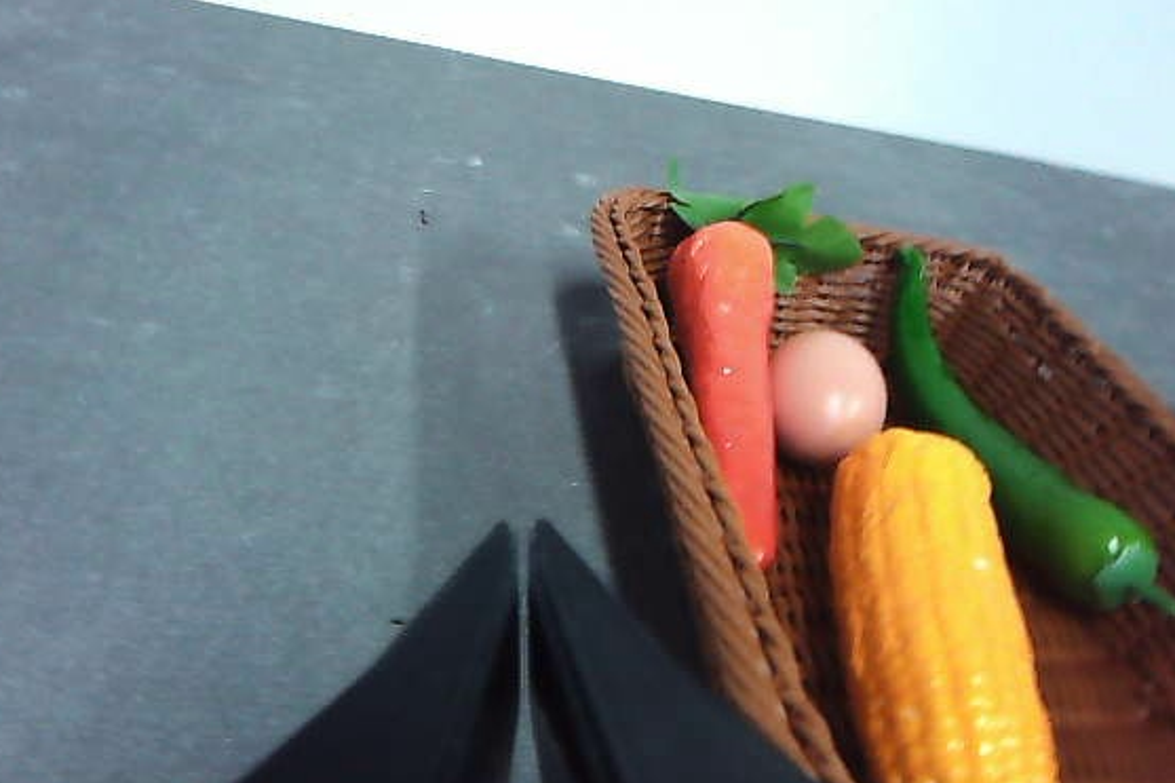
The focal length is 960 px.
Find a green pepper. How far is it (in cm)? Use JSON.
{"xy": [1079, 539], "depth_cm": 29.6}
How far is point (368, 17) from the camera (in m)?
0.695
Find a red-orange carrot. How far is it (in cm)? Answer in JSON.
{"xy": [722, 269], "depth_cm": 34.7}
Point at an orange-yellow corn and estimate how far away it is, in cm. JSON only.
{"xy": [937, 653], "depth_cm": 22.8}
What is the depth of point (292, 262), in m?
0.412
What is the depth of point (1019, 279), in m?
0.405
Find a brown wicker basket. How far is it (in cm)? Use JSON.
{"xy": [1110, 670], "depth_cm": 29.3}
